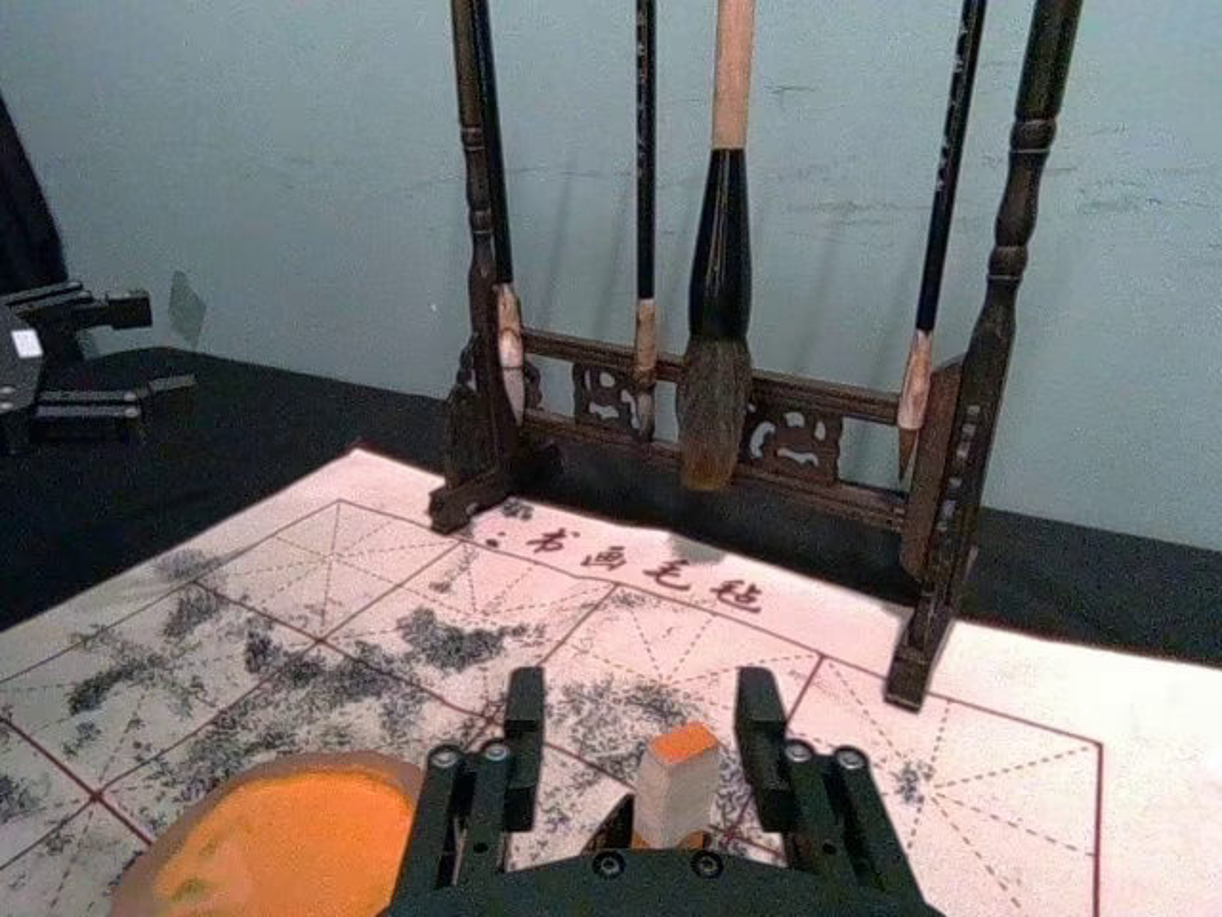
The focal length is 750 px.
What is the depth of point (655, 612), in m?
0.345
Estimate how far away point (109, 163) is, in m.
0.716
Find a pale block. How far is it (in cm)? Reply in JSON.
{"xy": [680, 784], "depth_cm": 17.7}
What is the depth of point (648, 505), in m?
0.439
